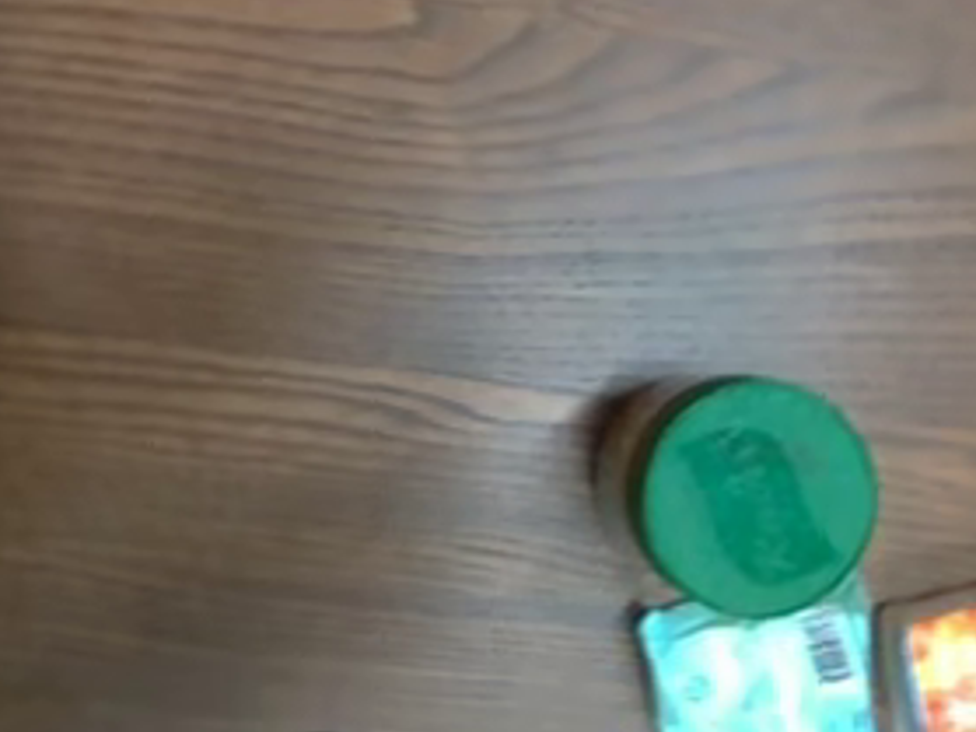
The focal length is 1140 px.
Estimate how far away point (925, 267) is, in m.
0.404
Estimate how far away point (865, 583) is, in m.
0.402
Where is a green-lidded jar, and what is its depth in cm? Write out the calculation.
Location: (732, 464)
Edges: (738, 380), (738, 614)
Span in pixels = 614 − 380 = 234 px
True span ≈ 6.3 cm
Depth = focal length × true span / span in pixels = 1140 × 6.3 / 234 = 30.7 cm
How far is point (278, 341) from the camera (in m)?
0.371
